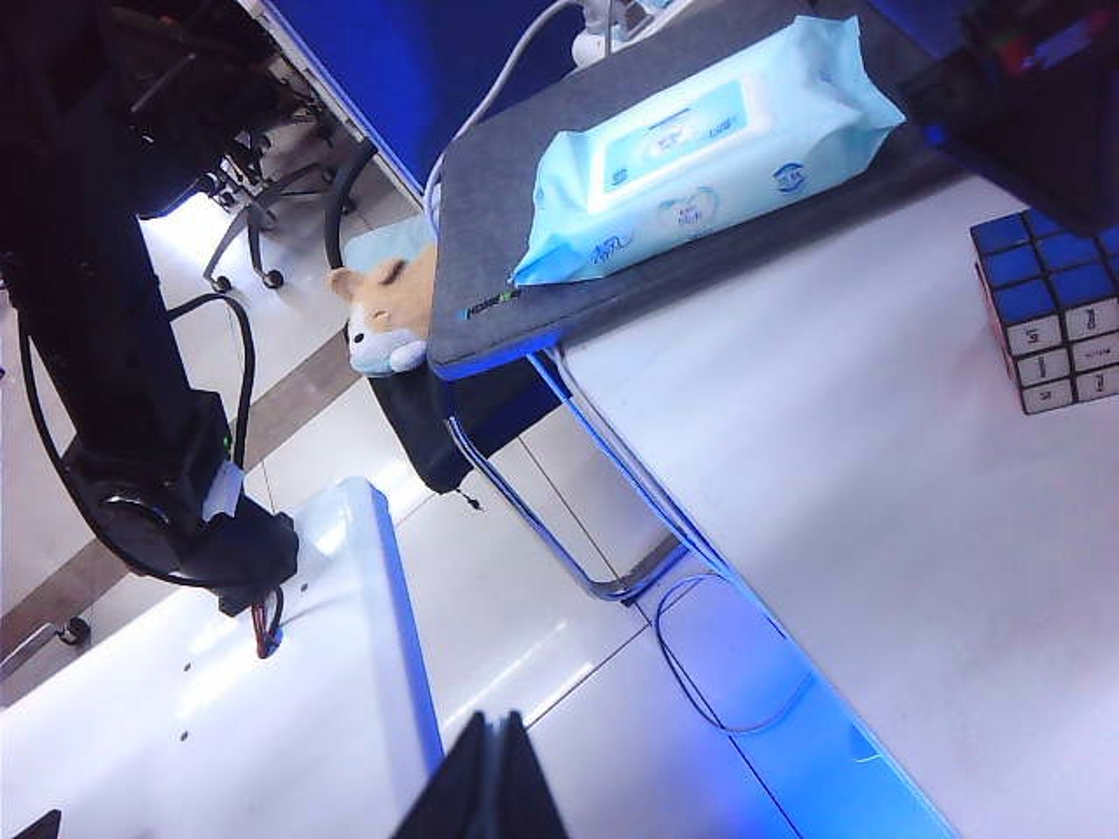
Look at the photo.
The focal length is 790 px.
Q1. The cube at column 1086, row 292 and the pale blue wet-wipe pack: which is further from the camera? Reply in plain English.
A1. Of the cube at column 1086, row 292 and the pale blue wet-wipe pack, the one with the larger depth is the pale blue wet-wipe pack.

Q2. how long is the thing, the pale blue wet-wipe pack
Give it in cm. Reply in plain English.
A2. From one end to the other, the pale blue wet-wipe pack is roughly 21.0 cm.

